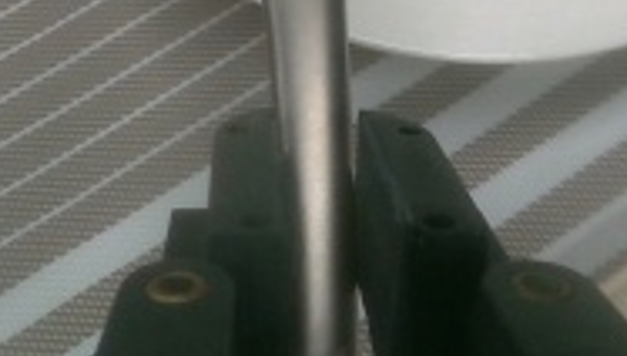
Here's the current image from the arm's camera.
Prompt: Estimate the camera's range to the metal utensil handle at column 296, row 45.
Response: Roughly 9.6 cm

Prompt: The point at column 108, row 95 nearer to the lens than the point at column 266, row 203? Return a boolean.
Response: False

Prompt: Report the point-to-point distance between the point at column 336, row 253 and the metal utensil handle at column 296, row 45.
Response: Roughly 2.8 cm

Prompt: How far off is the point at column 212, row 277 from whoever took this picture?
Response: Roughly 7.3 cm

Prompt: What's the z-distance of the point at column 336, row 253 from the camera?
Response: Roughly 9.4 cm

Prompt: How far is the point at column 55, row 55 from me, looking through this camera?
Response: Roughly 20.7 cm

Prompt: Find the depth of the point at column 316, row 146.
Response: Roughly 9.5 cm

